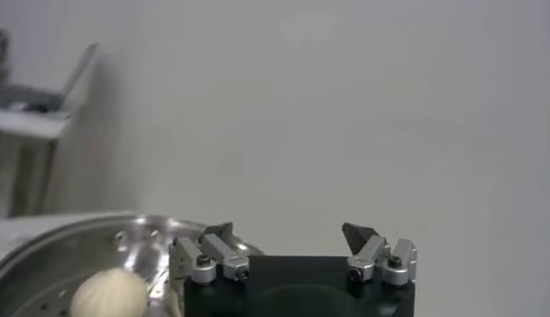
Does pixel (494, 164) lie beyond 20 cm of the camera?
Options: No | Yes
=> Yes
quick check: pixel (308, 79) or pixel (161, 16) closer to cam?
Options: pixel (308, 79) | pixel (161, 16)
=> pixel (308, 79)
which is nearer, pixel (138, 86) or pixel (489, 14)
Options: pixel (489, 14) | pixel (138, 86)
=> pixel (489, 14)
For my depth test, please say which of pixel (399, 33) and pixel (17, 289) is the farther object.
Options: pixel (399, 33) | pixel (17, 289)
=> pixel (399, 33)
